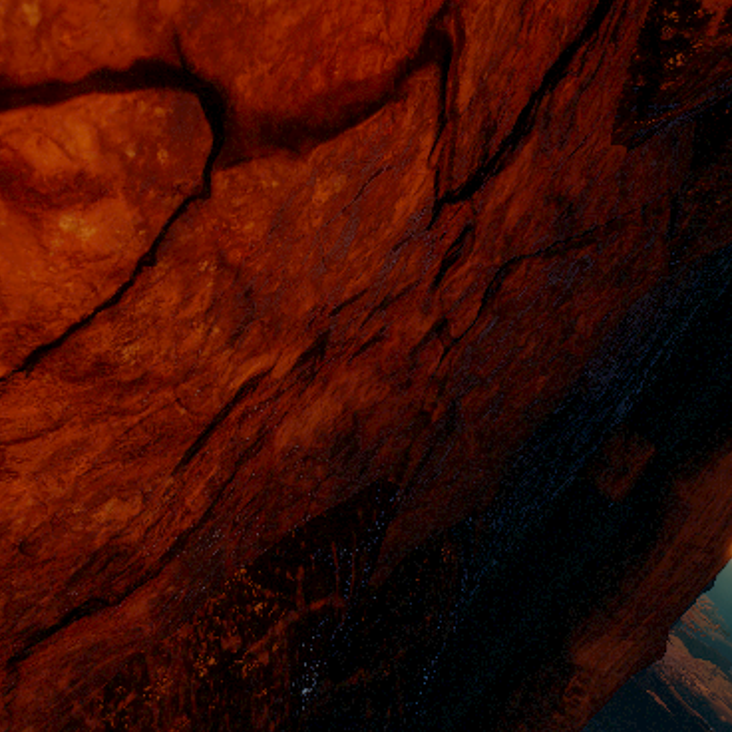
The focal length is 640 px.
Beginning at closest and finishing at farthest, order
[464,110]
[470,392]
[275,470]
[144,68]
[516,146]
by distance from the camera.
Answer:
1. [144,68]
2. [464,110]
3. [516,146]
4. [275,470]
5. [470,392]

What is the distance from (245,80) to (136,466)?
806mm

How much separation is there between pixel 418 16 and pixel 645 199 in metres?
1.69

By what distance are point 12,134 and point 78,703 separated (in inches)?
68.3

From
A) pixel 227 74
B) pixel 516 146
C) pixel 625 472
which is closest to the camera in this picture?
pixel 227 74

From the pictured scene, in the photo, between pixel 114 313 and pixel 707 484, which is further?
pixel 707 484

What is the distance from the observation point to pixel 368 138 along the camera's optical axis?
109 centimetres

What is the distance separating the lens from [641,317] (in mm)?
3106

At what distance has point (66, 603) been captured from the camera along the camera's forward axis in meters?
1.44

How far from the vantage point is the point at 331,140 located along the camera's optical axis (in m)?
1.03

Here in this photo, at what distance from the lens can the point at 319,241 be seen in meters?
1.21

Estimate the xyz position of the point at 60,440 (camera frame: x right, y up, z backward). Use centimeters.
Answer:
(-54, -13, -107)

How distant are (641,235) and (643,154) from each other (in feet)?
1.31

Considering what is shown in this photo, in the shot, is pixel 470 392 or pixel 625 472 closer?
pixel 470 392

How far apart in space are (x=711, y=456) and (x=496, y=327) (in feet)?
3.25

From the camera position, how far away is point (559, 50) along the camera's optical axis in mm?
1572

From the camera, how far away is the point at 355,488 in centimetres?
233

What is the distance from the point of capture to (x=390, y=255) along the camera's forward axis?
1.55 meters

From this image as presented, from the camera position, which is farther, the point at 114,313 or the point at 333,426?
the point at 333,426

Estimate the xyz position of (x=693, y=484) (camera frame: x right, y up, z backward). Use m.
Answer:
(1.20, -0.42, -2.67)

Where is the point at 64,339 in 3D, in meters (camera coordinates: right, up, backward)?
(-0.46, 0.04, -0.91)

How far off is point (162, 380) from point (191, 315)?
15 centimetres

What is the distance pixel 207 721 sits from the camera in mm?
2077
